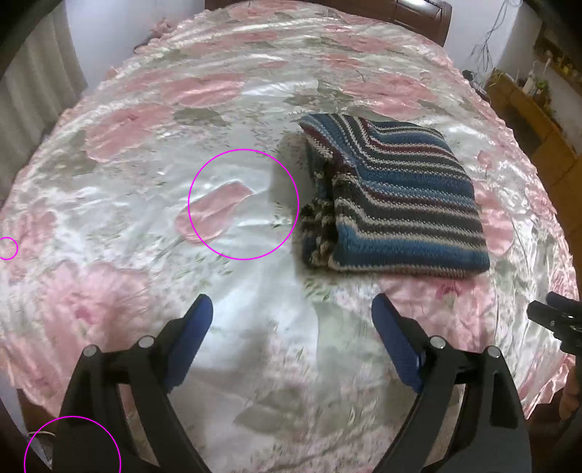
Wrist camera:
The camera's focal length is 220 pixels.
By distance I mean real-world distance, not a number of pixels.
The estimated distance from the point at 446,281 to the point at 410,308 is 7 cm.
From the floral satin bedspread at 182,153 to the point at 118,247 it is 17 cm.
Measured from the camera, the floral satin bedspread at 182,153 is 29 cm away.
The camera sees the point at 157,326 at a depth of 18 cm.
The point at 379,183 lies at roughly 25 cm from the camera.
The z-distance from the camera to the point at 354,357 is 20 cm.
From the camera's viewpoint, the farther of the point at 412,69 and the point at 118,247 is the point at 412,69.
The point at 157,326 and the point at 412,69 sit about 108 cm from each other.
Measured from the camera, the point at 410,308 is 23 cm away.
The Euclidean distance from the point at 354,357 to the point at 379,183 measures 20 cm.
